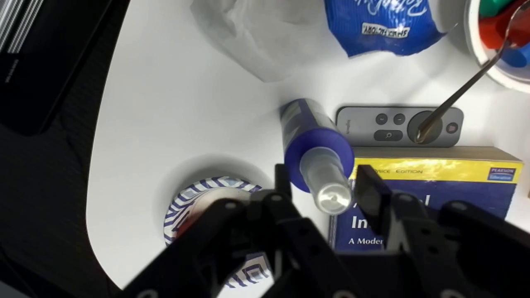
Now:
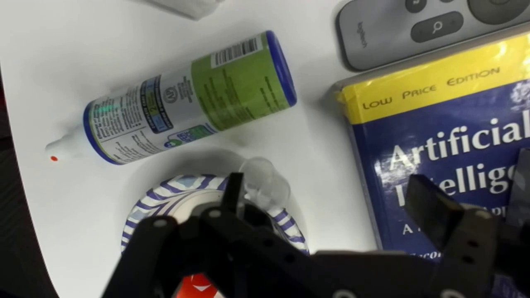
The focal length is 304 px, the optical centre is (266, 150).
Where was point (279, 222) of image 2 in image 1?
hidden
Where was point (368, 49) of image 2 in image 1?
[349, 135]
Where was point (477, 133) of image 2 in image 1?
hidden
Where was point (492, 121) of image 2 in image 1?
hidden
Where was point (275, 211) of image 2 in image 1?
hidden
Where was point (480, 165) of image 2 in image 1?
hidden
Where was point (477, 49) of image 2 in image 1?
[402, 160]
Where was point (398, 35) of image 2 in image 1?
[367, 133]
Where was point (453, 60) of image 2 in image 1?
[390, 162]
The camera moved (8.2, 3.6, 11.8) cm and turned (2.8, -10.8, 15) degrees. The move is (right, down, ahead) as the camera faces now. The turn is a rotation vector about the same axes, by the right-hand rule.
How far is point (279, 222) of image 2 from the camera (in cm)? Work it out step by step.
In image 1: hidden, so can't triangulate
Depth: about 21.8 cm
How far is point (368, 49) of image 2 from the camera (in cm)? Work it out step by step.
In image 1: (349, 135)
Lens distortion: small
Without the rotation = (349, 135) rotated by (-2.8, 10.8, -15) degrees = (408, 119)
Parallax in y = 119 - 49 = 70 px
Pixels from centre = 119 - 150 = -31 px
Depth = (focal length * move down - pixels from centre * move ahead) / parallax = (304 * 3.6 - (-31) * 11.8) / 70 = (1094.4 - (-365.8)) / 70 = 1460.2 / 70 = 20.9 cm
